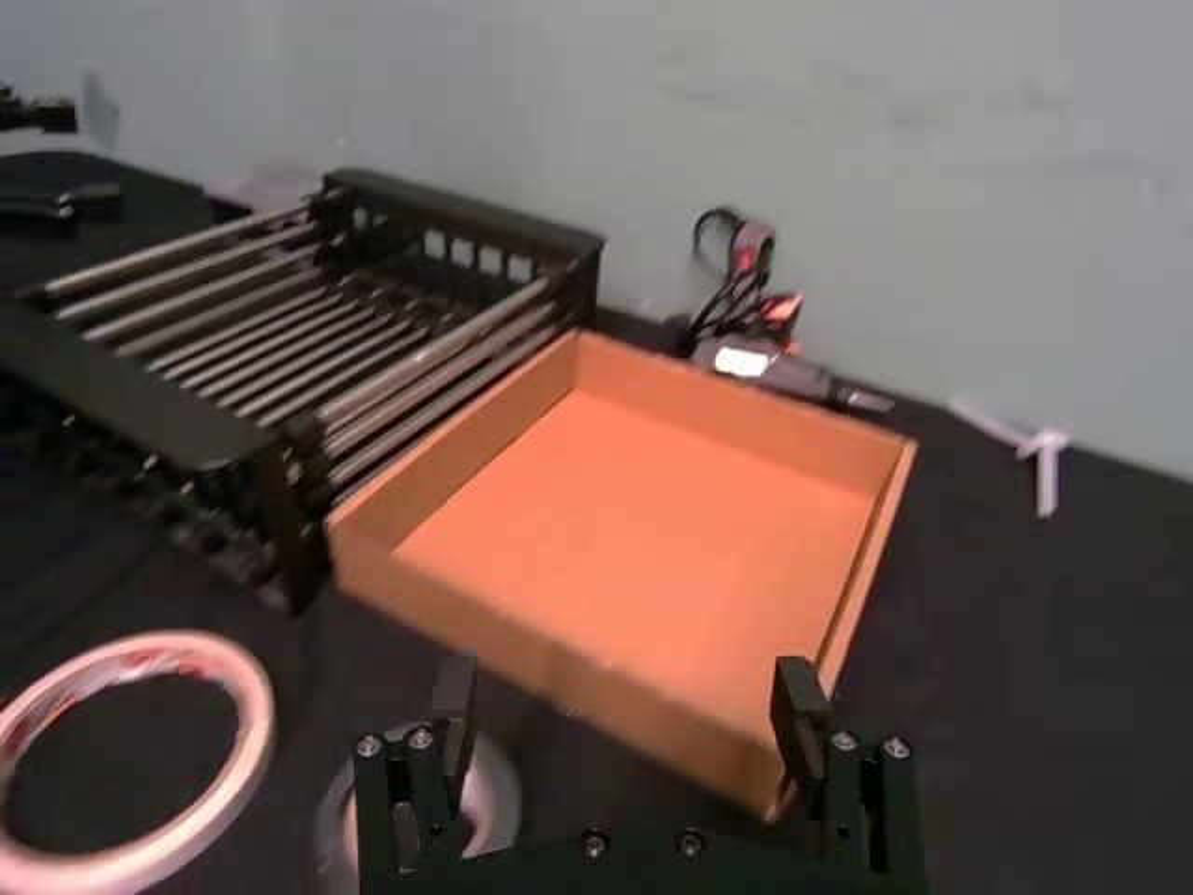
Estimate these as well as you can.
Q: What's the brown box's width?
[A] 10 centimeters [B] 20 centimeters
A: B
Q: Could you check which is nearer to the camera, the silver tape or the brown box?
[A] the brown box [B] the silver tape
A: B
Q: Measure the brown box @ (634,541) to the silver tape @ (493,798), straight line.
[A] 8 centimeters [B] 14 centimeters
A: B
